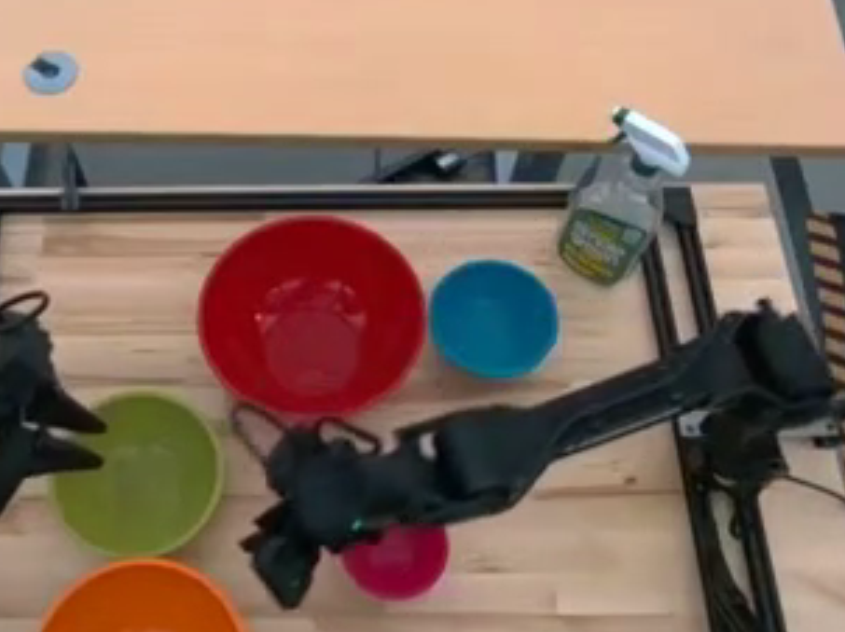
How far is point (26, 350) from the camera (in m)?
0.714
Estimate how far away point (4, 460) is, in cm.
69.1
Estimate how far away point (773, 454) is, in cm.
88.6
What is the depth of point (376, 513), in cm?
66.3
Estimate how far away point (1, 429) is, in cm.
74.5
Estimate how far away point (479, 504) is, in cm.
67.0
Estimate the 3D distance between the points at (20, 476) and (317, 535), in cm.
25.0
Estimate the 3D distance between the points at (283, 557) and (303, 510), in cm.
5.0
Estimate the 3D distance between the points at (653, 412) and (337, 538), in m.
0.278
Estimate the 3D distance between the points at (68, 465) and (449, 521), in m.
0.332
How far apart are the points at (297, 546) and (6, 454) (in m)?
0.245
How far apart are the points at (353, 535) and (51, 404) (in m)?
0.296
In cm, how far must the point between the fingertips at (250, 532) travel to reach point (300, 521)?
9.1
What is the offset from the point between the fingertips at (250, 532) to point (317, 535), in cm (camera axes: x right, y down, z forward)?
6.3, -1.5, -7.8
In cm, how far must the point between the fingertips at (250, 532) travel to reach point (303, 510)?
10.8
